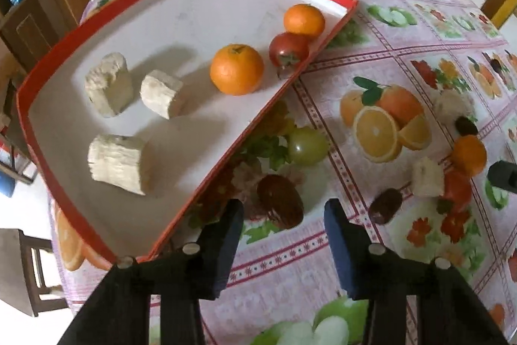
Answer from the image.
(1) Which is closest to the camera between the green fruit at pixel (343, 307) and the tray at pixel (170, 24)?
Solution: green fruit
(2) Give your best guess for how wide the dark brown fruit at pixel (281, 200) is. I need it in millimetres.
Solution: 21
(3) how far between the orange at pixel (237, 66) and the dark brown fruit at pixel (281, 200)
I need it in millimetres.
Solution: 81
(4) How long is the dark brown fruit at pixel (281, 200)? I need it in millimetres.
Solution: 32
